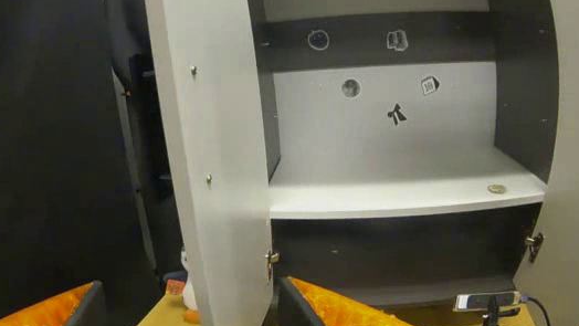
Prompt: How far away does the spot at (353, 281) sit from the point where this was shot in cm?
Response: 61.2 cm

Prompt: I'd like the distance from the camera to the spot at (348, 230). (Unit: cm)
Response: 77.7 cm

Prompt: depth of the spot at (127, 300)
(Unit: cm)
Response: 113.5 cm

